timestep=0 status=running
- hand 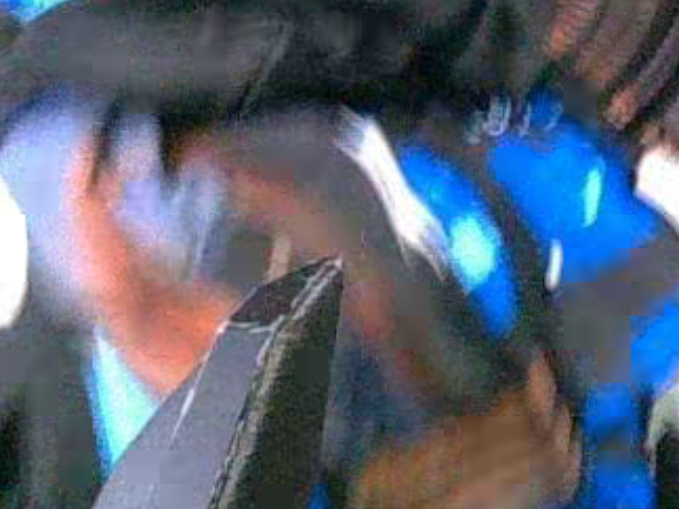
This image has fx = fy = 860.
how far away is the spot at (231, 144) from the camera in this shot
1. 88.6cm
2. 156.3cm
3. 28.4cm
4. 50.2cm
3
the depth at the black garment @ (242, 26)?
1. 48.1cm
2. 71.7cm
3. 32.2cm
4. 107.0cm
3
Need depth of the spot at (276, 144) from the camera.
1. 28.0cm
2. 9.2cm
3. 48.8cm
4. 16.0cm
1
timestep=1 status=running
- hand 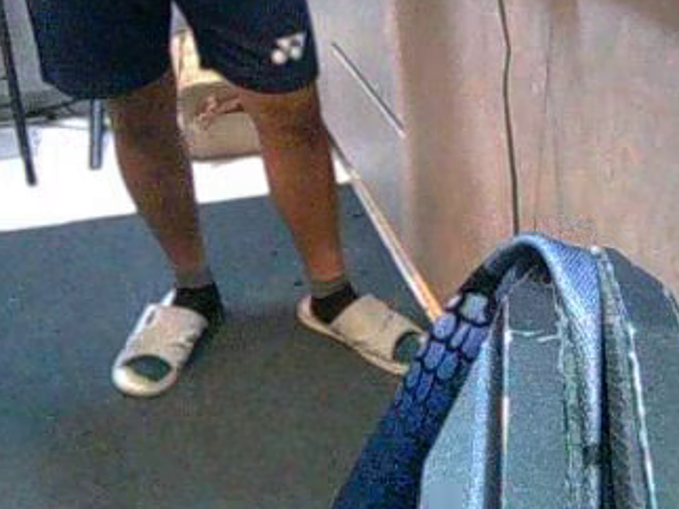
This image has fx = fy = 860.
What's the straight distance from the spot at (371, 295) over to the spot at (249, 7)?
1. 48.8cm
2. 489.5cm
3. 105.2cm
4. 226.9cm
1
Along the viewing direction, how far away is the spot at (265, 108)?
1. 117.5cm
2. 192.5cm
1
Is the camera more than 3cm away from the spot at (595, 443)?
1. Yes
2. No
1
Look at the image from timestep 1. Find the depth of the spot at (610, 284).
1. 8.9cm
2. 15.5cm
1
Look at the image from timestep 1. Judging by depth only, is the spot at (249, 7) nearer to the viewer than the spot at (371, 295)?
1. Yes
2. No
1
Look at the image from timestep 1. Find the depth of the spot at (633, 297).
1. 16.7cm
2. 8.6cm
2
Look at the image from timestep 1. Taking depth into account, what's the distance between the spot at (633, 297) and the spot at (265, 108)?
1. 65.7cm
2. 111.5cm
2
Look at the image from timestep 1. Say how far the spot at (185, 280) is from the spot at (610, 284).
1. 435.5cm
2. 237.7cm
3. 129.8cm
3
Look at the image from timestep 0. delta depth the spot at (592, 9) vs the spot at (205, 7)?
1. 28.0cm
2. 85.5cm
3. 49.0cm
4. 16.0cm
1
